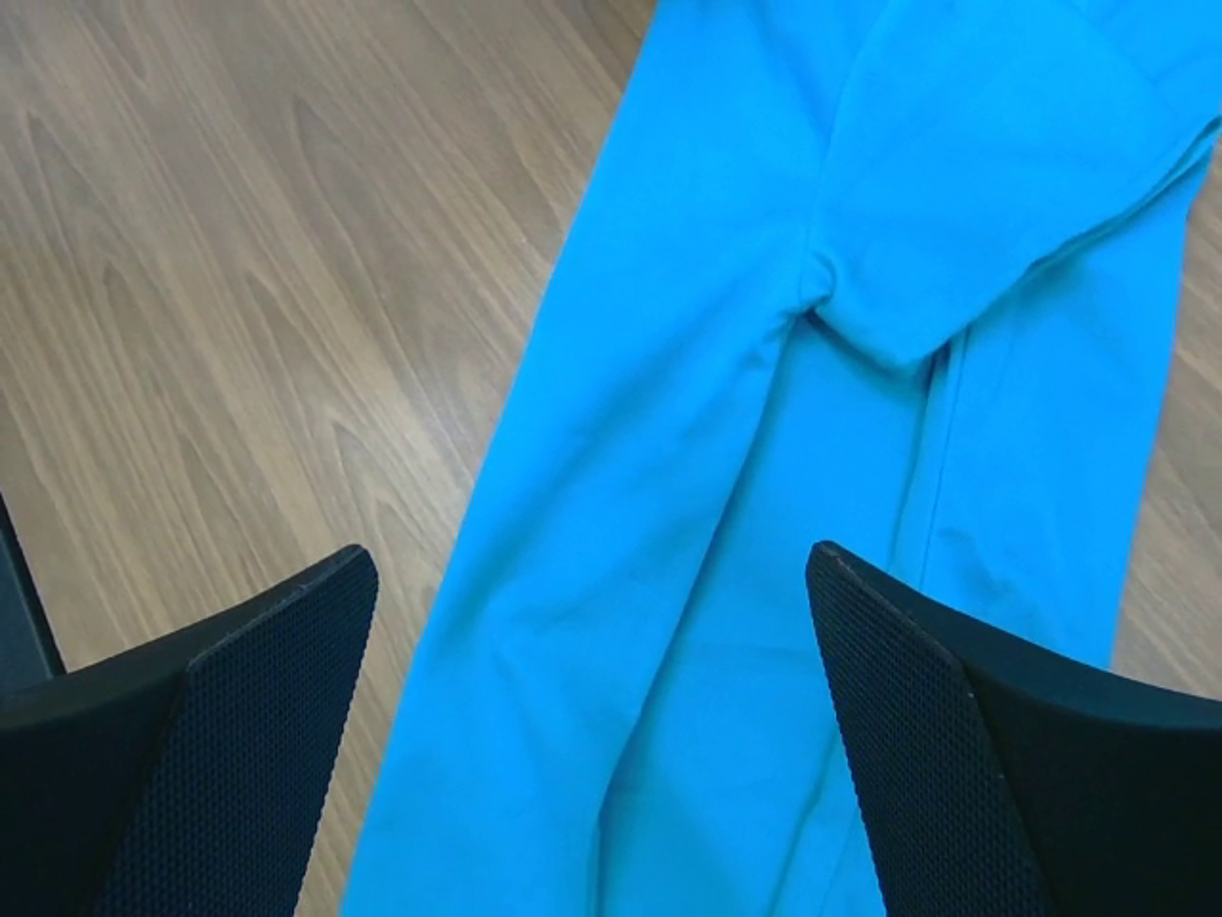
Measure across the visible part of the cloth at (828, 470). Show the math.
Actual size: about 24.0 cm
Edge pixels: (518, 379), (1126, 559)
Size in pixels = sqrt((1126 - 518)^2 + (559 - 379)^2) = 634 px
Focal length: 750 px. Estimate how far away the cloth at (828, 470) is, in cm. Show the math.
Distance = focal length * actual size / size in pixels = 750 * 24.0 / 634 = 28.4 cm
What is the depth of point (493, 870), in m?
0.29
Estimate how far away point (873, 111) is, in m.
0.30
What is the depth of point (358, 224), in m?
0.36
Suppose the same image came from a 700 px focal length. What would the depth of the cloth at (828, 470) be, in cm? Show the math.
Distance = focal length * actual size / size in pixels = 700 * 24.0 / 634 = 26.5 cm
